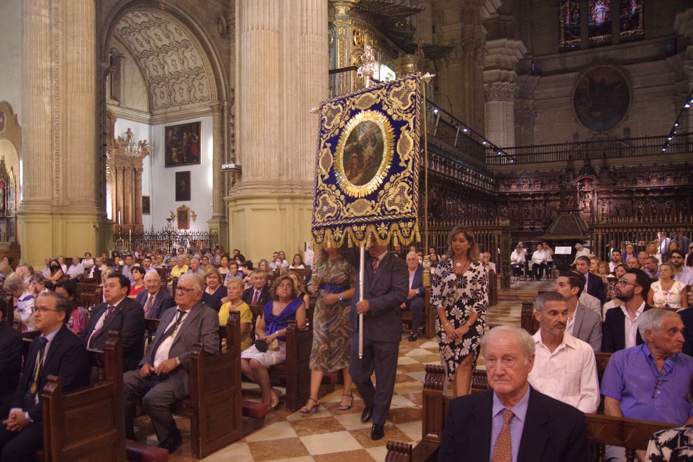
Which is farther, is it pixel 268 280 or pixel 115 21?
pixel 115 21

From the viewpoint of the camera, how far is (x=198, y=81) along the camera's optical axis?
24.3 m

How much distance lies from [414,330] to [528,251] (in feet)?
52.7

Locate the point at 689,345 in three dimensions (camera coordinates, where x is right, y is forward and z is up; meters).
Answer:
(2.39, 3.85, -0.80)

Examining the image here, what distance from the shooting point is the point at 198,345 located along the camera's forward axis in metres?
4.11

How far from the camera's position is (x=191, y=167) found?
2512cm

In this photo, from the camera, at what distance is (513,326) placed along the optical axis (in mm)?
2338

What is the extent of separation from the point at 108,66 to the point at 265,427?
1781cm

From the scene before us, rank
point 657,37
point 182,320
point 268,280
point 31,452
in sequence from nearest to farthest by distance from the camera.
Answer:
1. point 31,452
2. point 182,320
3. point 268,280
4. point 657,37

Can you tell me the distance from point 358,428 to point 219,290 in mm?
2841

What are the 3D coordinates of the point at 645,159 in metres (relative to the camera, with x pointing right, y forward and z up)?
(13.70, 25.31, 3.27)

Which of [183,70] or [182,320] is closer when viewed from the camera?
[182,320]

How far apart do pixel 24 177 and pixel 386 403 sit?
49.8ft

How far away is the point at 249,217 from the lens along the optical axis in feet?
41.5

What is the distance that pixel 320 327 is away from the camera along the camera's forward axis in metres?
5.05

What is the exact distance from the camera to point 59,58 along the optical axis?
51.7 ft

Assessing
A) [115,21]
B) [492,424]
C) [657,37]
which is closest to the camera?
[492,424]

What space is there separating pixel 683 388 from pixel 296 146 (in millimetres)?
10988

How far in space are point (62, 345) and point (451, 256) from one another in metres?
2.96

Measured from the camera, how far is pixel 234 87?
23.0 metres

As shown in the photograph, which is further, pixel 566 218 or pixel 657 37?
pixel 657 37

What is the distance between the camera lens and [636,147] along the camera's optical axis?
26969 millimetres

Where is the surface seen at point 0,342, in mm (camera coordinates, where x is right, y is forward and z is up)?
(-2360, 3762, -758)
